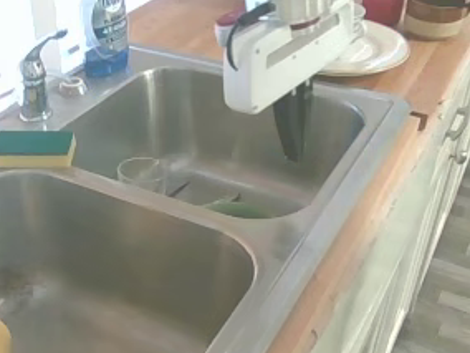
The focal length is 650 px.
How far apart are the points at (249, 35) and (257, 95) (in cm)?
5.9
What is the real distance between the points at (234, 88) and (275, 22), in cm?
7.9
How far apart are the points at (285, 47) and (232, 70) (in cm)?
7.1
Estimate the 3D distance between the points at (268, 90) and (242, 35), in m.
0.066
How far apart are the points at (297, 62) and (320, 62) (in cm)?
4.8
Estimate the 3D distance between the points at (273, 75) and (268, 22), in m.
0.053
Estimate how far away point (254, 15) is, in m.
0.635
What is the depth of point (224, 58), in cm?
64.5
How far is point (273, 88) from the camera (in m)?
0.668
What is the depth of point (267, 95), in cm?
66.3
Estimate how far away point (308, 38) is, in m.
0.696
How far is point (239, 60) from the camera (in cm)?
63.2
